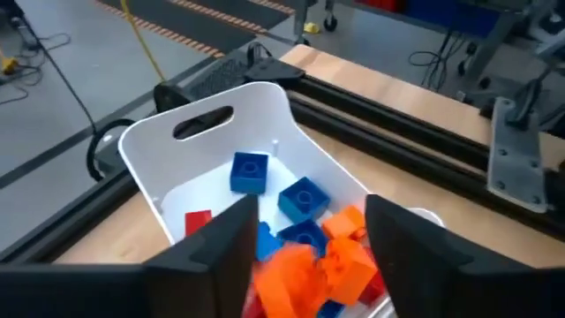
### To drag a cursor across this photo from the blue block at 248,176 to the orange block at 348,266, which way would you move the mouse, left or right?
right

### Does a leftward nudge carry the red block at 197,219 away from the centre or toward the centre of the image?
away from the centre

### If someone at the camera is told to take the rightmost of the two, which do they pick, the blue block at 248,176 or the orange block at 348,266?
the orange block

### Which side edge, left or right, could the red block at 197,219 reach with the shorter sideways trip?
left

